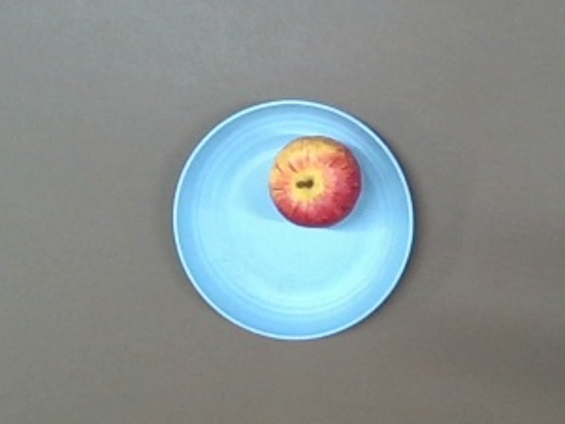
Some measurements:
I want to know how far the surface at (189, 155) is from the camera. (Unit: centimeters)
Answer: 63.9 cm
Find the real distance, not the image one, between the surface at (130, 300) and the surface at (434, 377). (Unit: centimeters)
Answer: 27.5 cm
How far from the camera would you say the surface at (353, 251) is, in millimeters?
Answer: 618 mm
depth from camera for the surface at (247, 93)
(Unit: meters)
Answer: 0.623 m
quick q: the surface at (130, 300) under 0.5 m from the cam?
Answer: Nope
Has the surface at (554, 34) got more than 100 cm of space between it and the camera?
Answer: Nope
